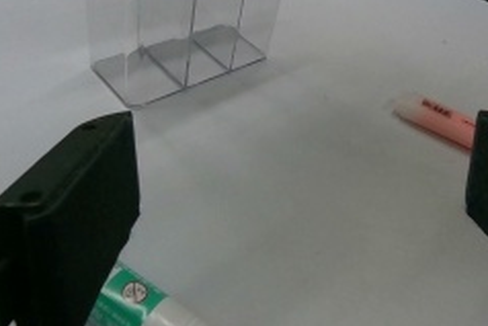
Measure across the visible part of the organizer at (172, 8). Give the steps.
Physical span ≈ 13.1 cm
Edges: (87, 15), (279, 0)
Apparent span = sqrt((279 - 87)^2 + (15 - 0)^2) = 193 px
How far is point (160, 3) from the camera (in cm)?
25.1
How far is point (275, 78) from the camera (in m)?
0.346
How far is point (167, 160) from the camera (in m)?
0.262
